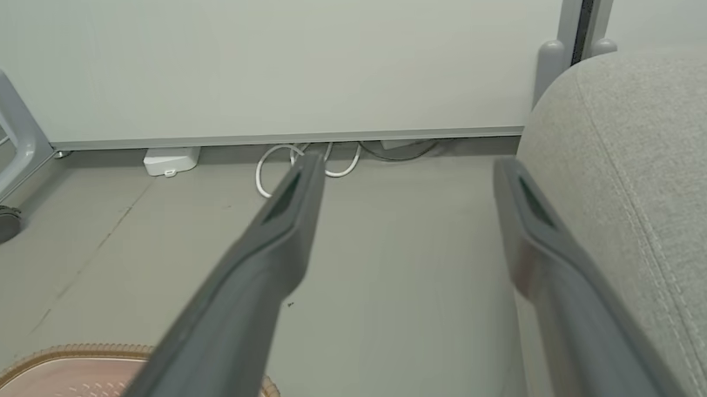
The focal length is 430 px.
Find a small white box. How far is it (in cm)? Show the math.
Location: (165, 160)
Endpoints: (144, 163), (197, 161)
Apparent size = sqrt((197 - 144)**2 + (163 - 161)**2) = 53 px
Physical size ~ 9.8 cm
Distance from the camera = focal length * physical size / apparent size = 430 * 9.8 / 53 = 79.5 cm
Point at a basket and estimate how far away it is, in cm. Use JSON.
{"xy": [72, 376], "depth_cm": 38.7}
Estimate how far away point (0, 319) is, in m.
0.579
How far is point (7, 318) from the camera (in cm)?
58.1
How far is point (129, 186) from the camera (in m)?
0.802
